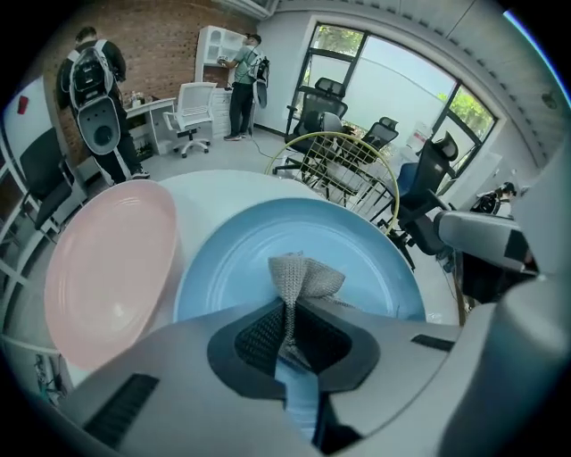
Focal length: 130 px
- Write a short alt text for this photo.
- Robot gripper holding a cloth over a plate
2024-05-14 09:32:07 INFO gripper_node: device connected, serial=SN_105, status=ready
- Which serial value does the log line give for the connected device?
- The log line gives the serial as SN_105.
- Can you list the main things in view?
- There are two plates, a cloth in a gripper, a yellow wire basket, several office chairs, a white table, two people and some windows.
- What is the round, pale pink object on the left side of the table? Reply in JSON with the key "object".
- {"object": "plate"}
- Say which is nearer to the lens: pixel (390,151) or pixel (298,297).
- Pixel (298,297) is in front.
